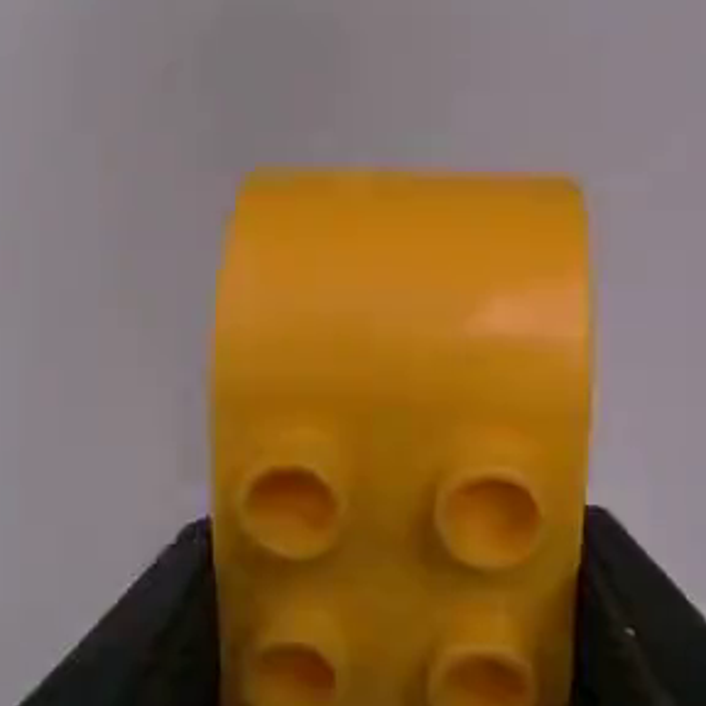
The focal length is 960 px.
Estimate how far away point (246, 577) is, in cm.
8.1
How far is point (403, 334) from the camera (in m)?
0.08
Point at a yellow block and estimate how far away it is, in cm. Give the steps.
Position in the image: (403, 319)
Endpoints: (214, 478), (584, 478)
Apparent span = 584 − 214 = 370 px
Real span ≈ 3.1 cm
Depth = focal length × real span / apparent span = 960 × 3.1 / 370 = 8.0 cm
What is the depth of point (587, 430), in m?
0.08
